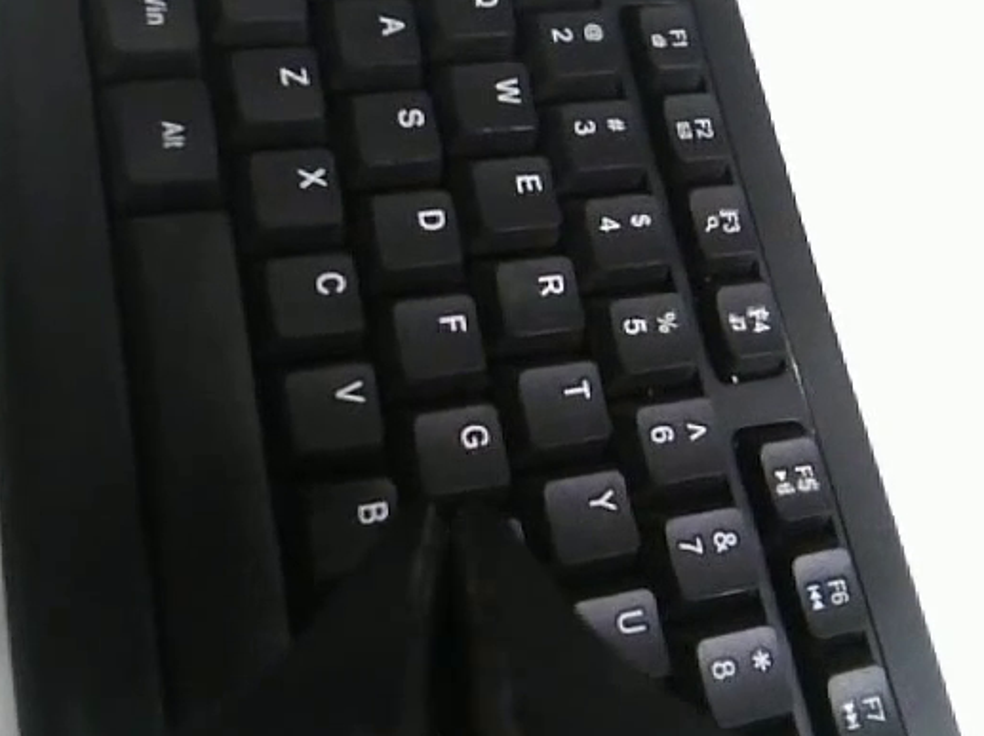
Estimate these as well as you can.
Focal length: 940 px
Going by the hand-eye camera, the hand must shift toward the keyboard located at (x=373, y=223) up.
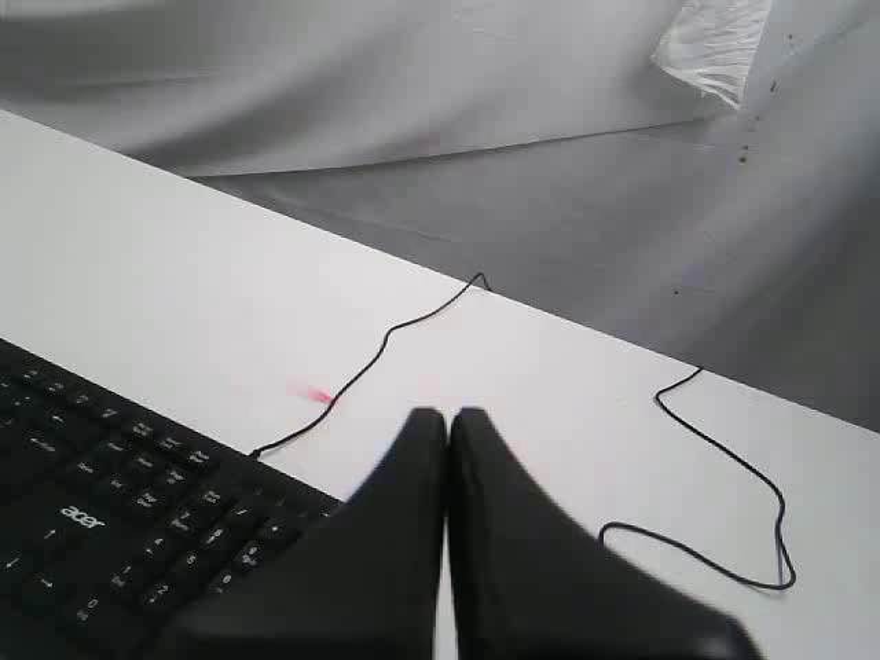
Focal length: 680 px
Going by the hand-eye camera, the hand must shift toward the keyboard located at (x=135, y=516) down.
